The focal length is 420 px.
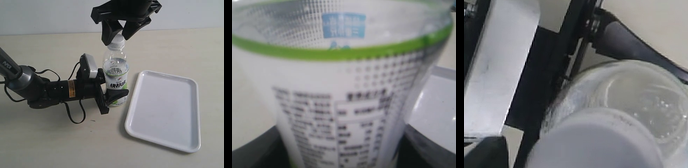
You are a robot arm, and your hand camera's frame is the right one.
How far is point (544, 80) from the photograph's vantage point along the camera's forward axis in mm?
246

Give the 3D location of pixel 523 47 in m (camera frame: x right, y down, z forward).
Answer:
(-0.023, -0.016, 0.187)

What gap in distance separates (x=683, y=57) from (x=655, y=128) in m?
0.200

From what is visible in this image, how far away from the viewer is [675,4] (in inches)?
13.01

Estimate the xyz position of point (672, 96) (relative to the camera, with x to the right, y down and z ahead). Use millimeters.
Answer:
(37, 5, 160)

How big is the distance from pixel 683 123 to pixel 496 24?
3.44 inches

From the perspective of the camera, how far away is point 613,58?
25.3 centimetres

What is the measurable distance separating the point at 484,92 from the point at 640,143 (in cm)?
9.5

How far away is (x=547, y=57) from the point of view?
0.247 m

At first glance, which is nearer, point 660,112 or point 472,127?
point 660,112

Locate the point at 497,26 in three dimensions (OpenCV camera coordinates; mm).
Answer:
(-33, -25, 182)

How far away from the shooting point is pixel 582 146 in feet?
0.374

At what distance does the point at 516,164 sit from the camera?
0.898 ft

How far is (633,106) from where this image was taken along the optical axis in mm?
147

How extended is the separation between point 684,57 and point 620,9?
6.5 centimetres

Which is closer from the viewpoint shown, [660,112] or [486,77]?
[660,112]

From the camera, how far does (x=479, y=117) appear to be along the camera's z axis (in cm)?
19.0

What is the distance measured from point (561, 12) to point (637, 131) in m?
0.248

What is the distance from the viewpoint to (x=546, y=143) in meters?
0.117

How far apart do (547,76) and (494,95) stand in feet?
0.197
